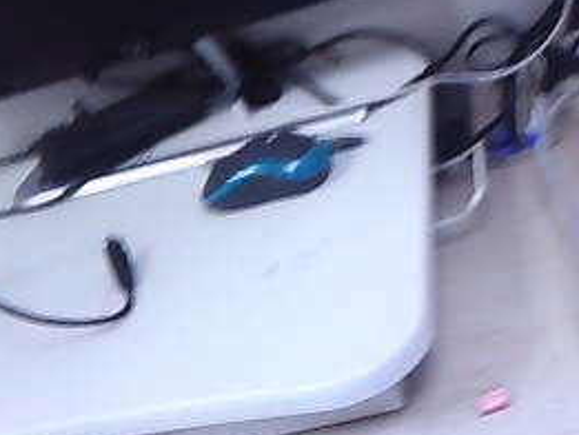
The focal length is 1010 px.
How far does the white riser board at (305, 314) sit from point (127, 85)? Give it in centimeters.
44.6 cm

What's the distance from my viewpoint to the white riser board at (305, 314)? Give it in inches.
22.3 in

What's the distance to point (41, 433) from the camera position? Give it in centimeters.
56.3 cm

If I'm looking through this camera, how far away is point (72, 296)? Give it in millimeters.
693 mm

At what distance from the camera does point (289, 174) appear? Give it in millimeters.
686 mm

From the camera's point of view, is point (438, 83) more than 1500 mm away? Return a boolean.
false

